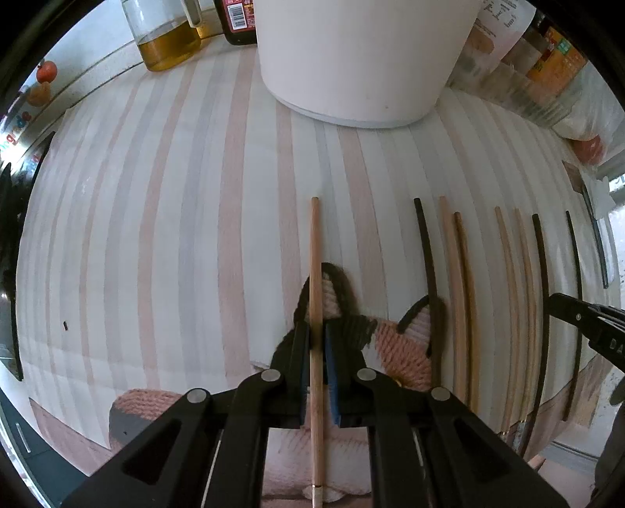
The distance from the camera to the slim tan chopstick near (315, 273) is 130 millimetres.
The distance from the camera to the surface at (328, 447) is 110 millimetres.
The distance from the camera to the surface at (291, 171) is 142 millimetres.
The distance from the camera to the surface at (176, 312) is 124 millimetres.
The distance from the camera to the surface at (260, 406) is 60 millimetres.
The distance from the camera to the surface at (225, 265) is 131 millimetres.
